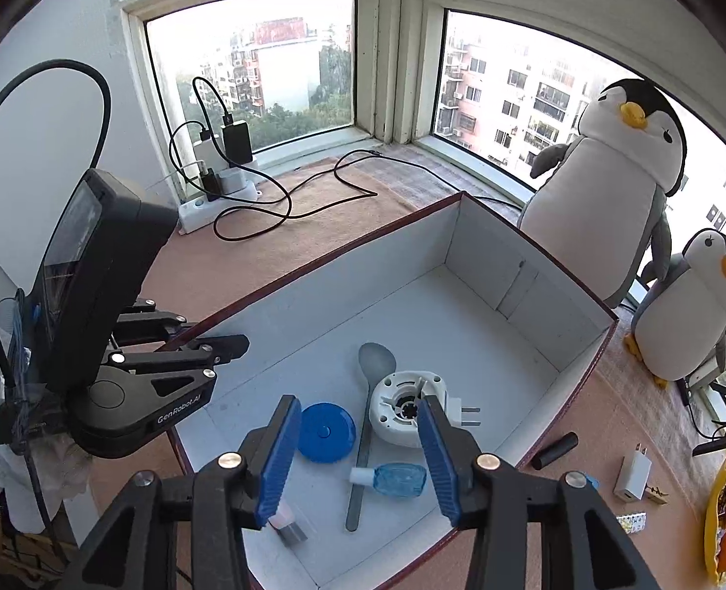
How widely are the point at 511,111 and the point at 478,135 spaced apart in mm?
90

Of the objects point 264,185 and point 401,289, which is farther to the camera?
point 264,185

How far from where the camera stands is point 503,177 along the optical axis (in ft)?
1.576

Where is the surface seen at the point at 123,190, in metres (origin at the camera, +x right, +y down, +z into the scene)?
(-0.079, -0.037, 0.074)

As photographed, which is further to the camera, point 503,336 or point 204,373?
point 503,336

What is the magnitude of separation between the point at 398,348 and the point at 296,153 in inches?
16.27

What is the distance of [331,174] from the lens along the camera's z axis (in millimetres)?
490

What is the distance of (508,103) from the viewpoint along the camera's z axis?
1.341 feet

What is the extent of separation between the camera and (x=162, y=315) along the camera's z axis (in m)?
0.175

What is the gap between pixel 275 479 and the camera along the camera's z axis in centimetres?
6.9

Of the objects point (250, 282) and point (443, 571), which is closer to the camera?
point (443, 571)

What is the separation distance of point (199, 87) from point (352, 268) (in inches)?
16.07

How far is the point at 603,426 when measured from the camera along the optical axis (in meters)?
0.227

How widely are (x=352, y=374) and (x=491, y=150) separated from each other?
0.476 m

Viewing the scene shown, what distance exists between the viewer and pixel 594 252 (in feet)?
0.912

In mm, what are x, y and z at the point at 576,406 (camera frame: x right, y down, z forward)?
(223, 109, 244)

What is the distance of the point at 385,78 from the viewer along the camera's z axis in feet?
1.562
